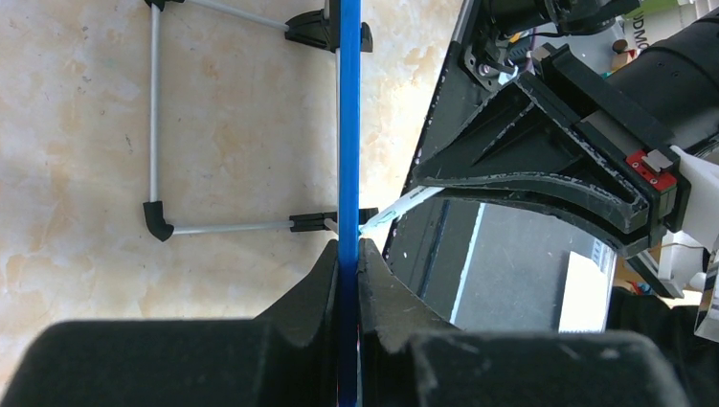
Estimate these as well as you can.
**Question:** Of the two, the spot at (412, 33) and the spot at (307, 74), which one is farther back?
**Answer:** The spot at (412, 33).

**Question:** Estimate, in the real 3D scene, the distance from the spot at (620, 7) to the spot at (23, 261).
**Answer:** Around 504mm.

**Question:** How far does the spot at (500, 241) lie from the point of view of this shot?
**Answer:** Around 517mm.

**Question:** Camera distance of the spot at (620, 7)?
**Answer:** Around 386mm.

